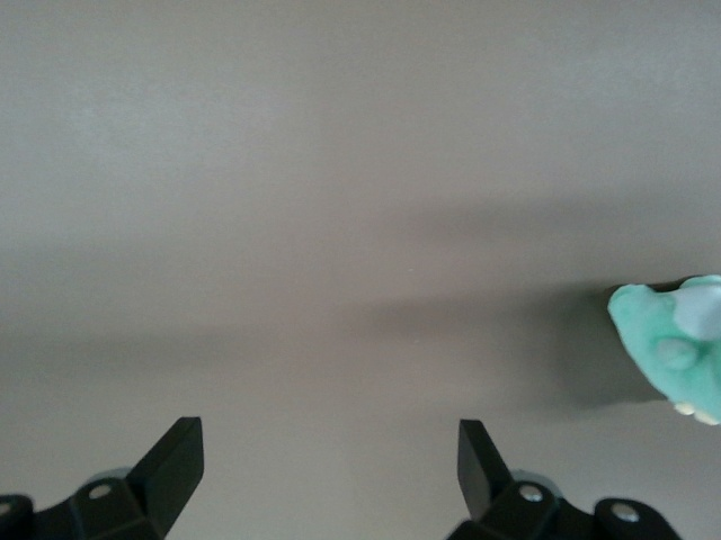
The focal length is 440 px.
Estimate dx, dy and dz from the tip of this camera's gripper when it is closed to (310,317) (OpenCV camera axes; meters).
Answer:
(-0.038, -0.017, 0.236)

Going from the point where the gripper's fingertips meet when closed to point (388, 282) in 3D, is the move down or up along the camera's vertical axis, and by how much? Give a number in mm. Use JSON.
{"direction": "up", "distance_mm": 50}

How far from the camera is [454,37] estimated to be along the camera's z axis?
34.1cm

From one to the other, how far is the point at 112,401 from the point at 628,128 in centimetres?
52.9

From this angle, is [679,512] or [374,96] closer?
[374,96]

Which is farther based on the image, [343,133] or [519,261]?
[519,261]

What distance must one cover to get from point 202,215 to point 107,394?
203mm

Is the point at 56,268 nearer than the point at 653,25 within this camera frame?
No

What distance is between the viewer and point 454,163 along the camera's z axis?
0.367m

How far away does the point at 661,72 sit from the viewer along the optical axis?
1.149 ft

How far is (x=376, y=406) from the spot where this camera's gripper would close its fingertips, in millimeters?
272

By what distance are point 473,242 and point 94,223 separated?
0.331 metres

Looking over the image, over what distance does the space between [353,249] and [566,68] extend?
228 mm

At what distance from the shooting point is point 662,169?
0.370 metres

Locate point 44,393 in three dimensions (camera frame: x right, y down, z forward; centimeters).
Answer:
(-30.7, 11.7, 41.5)

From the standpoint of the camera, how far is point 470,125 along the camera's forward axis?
0.359 m

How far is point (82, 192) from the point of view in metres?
0.368

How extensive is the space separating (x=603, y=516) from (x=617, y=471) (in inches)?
17.35

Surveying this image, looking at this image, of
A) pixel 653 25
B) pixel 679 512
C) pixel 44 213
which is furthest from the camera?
pixel 679 512

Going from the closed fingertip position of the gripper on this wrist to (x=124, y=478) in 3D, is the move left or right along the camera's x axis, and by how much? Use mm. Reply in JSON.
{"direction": "left", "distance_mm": 52}

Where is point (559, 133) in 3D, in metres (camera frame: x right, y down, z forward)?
(0.163, -0.116, 0.361)

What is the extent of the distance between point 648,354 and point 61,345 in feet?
1.687

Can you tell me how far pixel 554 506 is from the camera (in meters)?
0.100

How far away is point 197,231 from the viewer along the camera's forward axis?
1.240 ft

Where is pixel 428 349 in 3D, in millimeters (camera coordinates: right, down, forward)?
(61, 73, 410)

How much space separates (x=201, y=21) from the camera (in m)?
0.336

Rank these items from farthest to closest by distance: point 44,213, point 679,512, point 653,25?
point 679,512, point 44,213, point 653,25
